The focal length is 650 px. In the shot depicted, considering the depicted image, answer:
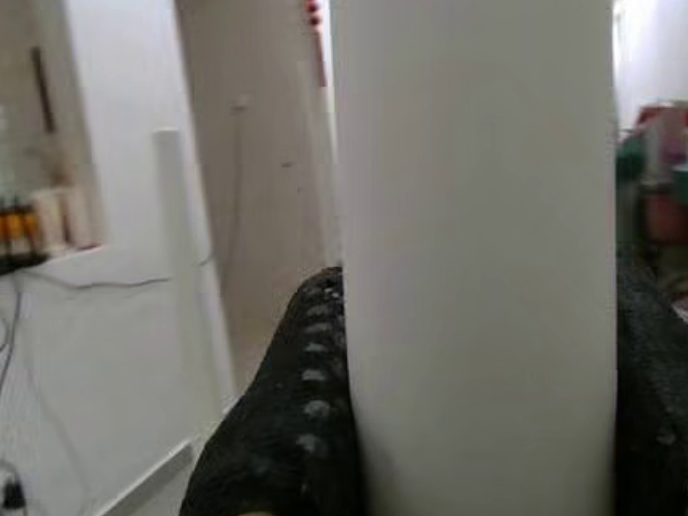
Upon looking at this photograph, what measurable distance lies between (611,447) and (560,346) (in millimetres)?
13

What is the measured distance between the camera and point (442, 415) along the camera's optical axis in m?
0.061

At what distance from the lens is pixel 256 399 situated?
0.064 m

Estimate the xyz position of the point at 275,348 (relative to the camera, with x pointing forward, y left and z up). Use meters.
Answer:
(0.073, 0.007, -0.010)

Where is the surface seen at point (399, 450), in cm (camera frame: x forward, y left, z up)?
(6.4, -0.5, -1.9)

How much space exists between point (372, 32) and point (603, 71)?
2.3 cm

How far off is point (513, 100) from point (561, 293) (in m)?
0.019

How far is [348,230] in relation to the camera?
66mm

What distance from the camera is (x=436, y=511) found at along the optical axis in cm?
6.3

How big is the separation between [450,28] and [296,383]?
1.44 inches

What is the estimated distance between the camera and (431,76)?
0.058 meters

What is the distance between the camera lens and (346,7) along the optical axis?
0.062 m

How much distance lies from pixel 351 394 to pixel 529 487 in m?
0.020

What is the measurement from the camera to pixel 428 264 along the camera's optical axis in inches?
2.35

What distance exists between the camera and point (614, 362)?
0.065 metres

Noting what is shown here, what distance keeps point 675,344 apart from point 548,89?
30 millimetres

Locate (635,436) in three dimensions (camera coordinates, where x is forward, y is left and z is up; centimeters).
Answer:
(6.0, -2.8, -1.7)

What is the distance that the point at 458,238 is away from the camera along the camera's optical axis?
5.9 cm
